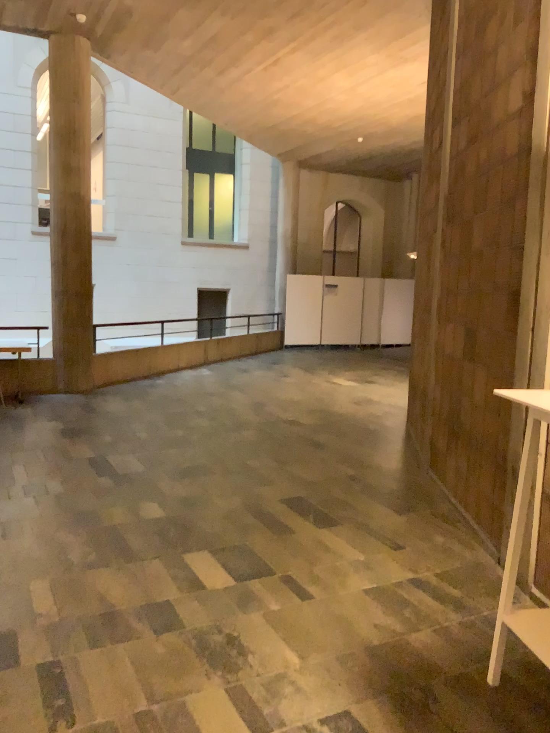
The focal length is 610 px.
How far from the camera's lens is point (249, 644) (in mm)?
2658

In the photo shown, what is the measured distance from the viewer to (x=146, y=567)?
11.0 feet

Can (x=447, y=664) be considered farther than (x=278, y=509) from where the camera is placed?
No

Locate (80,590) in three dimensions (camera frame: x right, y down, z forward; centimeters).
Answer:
(-98, 113, 308)

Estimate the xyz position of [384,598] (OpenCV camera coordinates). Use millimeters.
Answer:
(545, 1186, 3105)

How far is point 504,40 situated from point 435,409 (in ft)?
8.70

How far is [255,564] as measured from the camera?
344 cm

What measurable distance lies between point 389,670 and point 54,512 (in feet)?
8.26

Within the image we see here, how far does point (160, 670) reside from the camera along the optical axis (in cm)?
246

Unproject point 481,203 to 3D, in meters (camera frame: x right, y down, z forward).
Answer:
(1.34, -1.06, 4.02)

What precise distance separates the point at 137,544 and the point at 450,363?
102 inches

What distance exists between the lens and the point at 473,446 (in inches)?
158

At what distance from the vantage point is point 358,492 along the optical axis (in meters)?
4.66

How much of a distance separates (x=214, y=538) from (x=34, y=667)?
4.77 feet

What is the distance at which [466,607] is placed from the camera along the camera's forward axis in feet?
10.0

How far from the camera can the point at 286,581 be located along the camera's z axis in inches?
128

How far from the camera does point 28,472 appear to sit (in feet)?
16.1

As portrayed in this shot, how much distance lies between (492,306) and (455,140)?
5.14 feet

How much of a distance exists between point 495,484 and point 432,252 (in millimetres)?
2158
